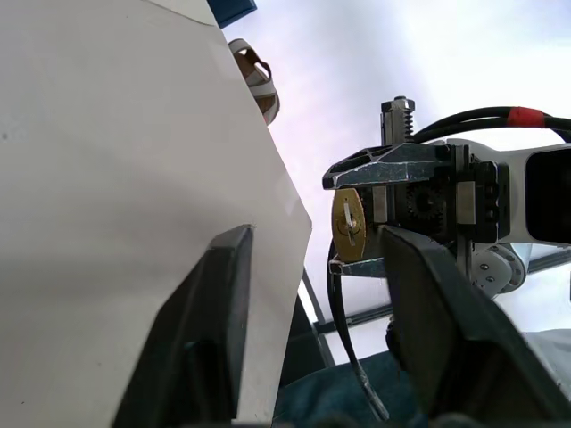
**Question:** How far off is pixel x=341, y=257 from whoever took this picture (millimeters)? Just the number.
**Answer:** 129

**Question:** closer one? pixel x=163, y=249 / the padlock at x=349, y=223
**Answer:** padlock at x=349, y=223

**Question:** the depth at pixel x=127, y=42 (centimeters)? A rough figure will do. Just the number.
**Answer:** 30

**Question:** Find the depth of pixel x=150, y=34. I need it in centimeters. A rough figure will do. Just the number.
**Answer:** 35

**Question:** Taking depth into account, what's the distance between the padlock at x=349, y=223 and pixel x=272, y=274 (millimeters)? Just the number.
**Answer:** 286

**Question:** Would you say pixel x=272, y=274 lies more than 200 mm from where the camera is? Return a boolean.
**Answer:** true

